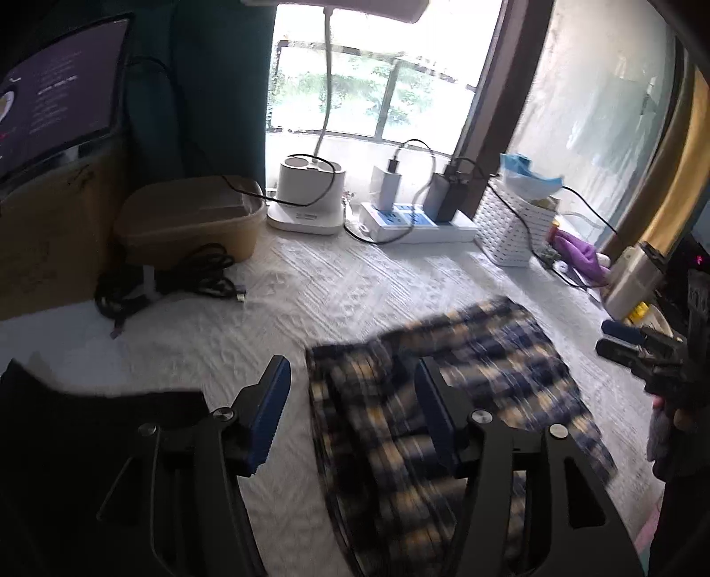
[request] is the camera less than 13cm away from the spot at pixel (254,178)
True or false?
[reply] false
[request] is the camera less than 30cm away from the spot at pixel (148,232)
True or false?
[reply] true
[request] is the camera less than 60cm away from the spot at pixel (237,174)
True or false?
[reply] true
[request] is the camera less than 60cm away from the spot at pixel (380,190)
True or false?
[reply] true
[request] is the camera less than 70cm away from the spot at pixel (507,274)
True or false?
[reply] true
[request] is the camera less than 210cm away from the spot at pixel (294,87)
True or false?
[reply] true
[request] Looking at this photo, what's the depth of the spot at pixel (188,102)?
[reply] About 20cm.
